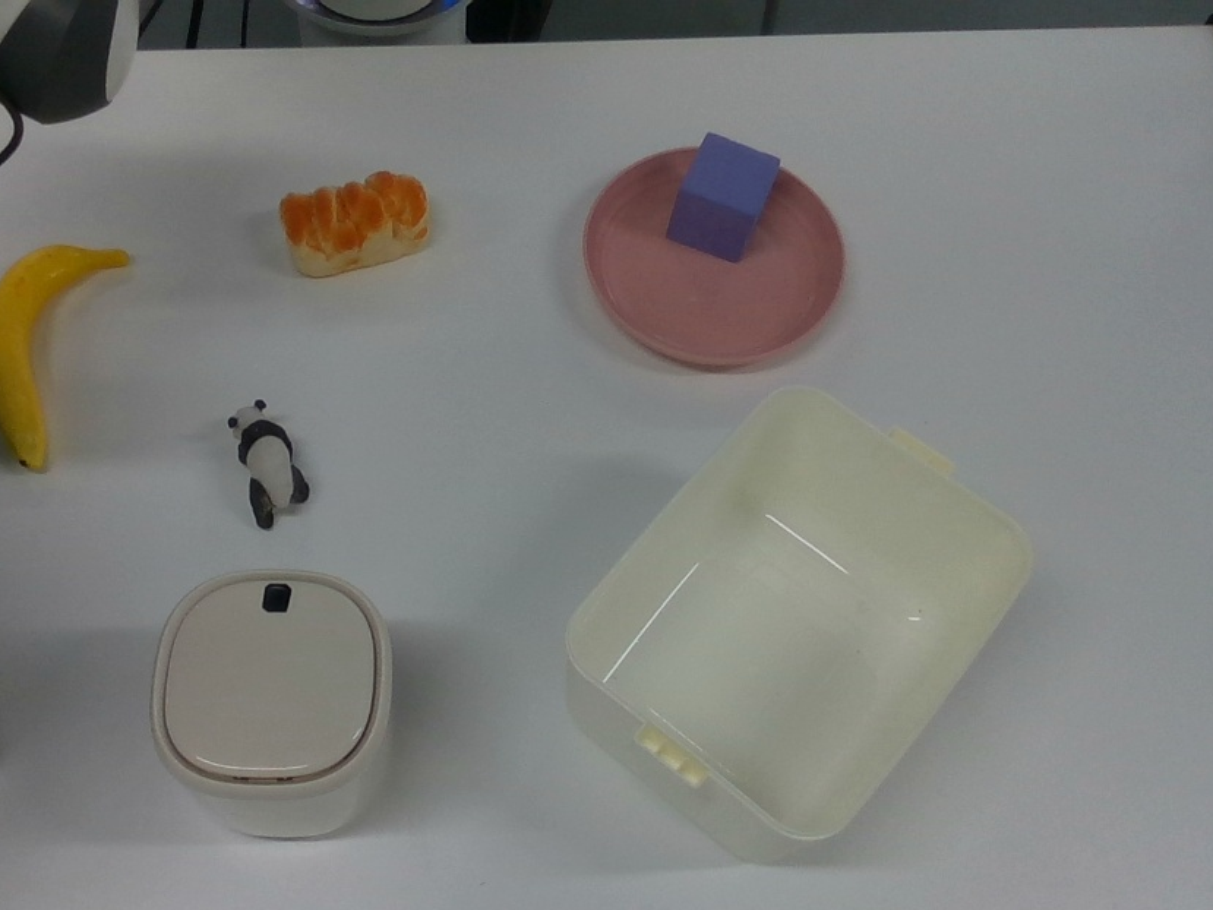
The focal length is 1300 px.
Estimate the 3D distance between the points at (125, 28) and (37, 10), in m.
0.046
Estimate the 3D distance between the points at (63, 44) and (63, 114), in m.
0.048
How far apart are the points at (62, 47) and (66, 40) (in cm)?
0.4
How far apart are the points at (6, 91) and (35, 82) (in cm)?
2.3
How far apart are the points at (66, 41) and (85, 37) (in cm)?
1.0
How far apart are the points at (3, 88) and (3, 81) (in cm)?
0.6
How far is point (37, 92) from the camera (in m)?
0.677
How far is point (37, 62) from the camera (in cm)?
66.4
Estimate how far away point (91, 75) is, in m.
0.678
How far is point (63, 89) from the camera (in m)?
0.675
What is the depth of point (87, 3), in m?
0.655
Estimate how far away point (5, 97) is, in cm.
68.9
